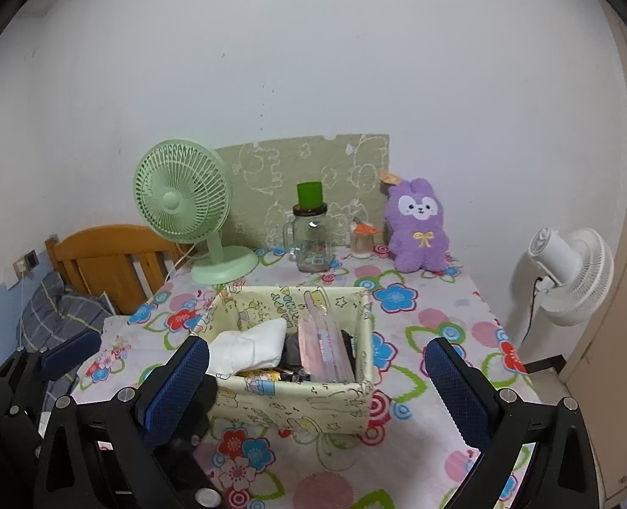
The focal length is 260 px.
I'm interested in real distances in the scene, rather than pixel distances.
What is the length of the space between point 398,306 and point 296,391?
0.29m

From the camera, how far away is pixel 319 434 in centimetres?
23.4

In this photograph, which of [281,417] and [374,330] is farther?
[374,330]

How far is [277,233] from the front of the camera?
2.261ft

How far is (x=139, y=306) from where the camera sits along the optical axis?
0.84 m

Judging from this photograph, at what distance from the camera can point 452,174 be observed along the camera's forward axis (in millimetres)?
569

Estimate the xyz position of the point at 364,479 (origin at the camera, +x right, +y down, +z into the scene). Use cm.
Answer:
(4.9, 21.8, 18.0)

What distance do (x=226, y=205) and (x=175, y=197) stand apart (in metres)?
0.10

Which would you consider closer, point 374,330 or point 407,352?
point 407,352

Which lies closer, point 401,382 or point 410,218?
point 401,382

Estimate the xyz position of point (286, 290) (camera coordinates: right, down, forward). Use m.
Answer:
(-0.034, 0.046, 0.332)

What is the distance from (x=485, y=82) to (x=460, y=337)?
61.3 cm

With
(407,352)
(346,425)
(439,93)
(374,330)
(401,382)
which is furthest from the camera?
(439,93)

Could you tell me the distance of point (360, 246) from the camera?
0.59m

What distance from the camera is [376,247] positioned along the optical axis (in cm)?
64.7

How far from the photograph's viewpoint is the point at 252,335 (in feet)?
0.86

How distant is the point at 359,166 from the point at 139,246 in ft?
2.33

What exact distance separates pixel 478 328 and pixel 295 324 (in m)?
0.29

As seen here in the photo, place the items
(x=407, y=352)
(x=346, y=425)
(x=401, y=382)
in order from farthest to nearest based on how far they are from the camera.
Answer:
(x=407, y=352)
(x=401, y=382)
(x=346, y=425)

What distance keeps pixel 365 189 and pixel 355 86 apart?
25.5cm

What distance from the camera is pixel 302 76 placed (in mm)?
508

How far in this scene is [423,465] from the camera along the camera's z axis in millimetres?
181

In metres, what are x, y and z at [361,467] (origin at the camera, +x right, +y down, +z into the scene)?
(0.048, 0.213, 0.193)
